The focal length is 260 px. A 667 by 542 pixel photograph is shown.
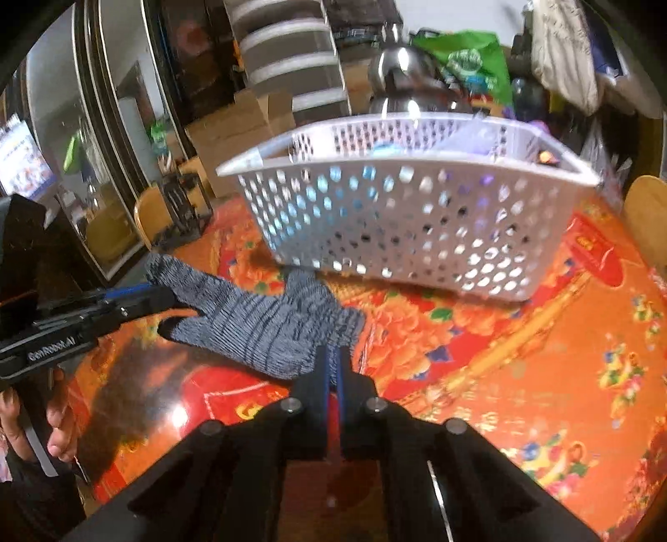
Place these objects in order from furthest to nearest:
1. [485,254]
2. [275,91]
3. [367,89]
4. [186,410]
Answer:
[367,89] > [275,91] > [186,410] > [485,254]

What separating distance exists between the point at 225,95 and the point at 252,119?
0.850 metres

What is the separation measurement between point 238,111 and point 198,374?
0.447m

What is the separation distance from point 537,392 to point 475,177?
14.8 cm

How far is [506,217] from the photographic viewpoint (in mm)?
126

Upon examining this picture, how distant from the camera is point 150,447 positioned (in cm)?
14.8

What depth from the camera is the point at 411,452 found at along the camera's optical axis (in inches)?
2.09

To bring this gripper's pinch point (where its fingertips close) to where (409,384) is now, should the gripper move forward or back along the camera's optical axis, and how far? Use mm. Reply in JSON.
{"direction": "forward", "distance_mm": 30}

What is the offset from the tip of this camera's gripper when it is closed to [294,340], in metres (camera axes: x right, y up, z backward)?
(-0.027, -0.002, -0.045)

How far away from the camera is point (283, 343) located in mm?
174

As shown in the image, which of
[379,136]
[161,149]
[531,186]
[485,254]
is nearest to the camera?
[531,186]

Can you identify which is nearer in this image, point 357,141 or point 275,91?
point 357,141

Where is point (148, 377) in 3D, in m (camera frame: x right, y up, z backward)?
(-0.193, -0.097, -0.207)

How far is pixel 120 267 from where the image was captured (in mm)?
649

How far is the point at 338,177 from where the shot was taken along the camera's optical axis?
15.6 centimetres

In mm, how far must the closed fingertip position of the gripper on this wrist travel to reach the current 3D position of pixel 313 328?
51

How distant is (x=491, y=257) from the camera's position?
15.2 cm

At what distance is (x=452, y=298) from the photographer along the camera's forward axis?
0.662 ft

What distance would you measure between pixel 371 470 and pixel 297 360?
86 mm

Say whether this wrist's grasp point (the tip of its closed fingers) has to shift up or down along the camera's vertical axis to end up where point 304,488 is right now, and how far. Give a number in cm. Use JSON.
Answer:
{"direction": "down", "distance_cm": 8.7}

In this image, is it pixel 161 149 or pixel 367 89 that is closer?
pixel 367 89

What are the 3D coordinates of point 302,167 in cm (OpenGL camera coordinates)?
(-2.0, 8.0, -16.1)

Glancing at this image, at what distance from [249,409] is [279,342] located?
0.192ft

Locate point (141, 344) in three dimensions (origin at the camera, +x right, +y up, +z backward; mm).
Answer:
(-233, -73, -245)

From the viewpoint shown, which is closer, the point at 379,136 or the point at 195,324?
the point at 195,324

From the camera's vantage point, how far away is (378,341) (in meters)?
0.190

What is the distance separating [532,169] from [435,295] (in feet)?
0.444
